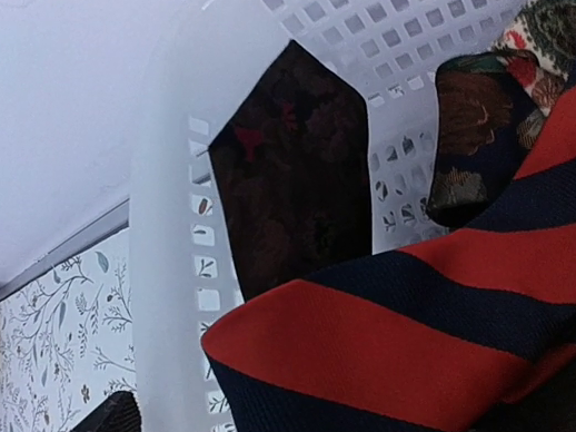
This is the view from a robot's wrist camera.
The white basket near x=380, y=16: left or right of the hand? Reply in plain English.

The white basket lies to the gripper's right.

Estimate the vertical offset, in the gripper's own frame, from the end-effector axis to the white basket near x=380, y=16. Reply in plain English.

The TCP, moving up or down in the gripper frame to center on the white basket near x=380, y=16, needs to go 10.2 cm up.

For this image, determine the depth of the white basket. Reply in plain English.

The distance between the lens and the white basket is 13.3 cm.

